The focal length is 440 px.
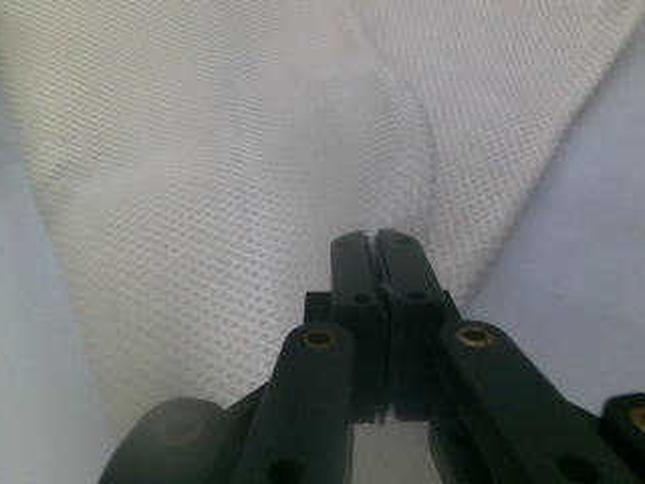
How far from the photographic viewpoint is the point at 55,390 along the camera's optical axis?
16.6 cm

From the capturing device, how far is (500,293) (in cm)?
16.3

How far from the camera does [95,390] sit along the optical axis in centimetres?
16.4

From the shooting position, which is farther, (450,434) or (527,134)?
(527,134)

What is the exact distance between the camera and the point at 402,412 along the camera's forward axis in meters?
0.08

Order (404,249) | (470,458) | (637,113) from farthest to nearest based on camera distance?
(637,113)
(404,249)
(470,458)

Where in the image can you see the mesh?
(210, 152)

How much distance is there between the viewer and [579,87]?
21.0cm

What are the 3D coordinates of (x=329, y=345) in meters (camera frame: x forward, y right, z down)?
(0.070, 0.001, 0.017)

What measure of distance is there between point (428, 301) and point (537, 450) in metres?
0.03

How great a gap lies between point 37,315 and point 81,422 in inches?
2.29

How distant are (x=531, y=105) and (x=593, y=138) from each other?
32 millimetres

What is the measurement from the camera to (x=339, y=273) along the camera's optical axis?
0.09 m

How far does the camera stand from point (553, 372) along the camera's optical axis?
0.14 meters

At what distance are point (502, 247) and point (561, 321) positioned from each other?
35 mm

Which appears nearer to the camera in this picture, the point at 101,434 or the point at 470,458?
the point at 470,458

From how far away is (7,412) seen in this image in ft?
0.54

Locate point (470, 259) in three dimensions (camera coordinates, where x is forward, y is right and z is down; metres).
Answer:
(0.164, 0.056, 0.006)
